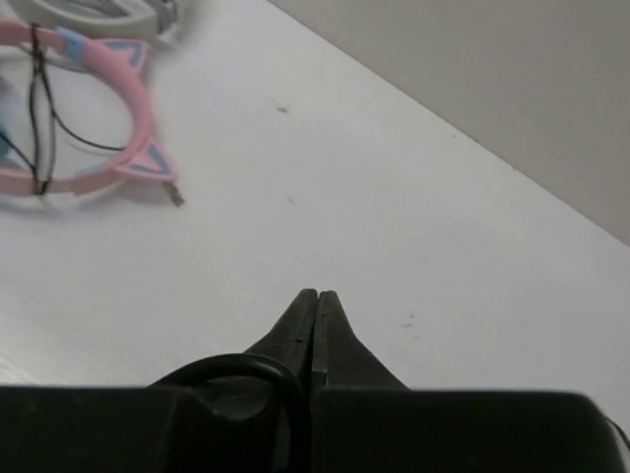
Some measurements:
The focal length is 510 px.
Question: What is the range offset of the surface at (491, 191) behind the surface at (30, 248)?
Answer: Approx. 21.7 cm

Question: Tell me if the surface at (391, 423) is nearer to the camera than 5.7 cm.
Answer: Yep

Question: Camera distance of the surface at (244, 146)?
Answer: Approx. 53.0 cm

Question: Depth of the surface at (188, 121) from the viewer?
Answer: Approx. 52.0 cm

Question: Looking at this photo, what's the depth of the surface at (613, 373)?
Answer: Approx. 56.2 cm

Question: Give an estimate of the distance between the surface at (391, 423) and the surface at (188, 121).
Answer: Approx. 52.2 cm

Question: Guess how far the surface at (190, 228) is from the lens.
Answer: Approx. 46.6 cm

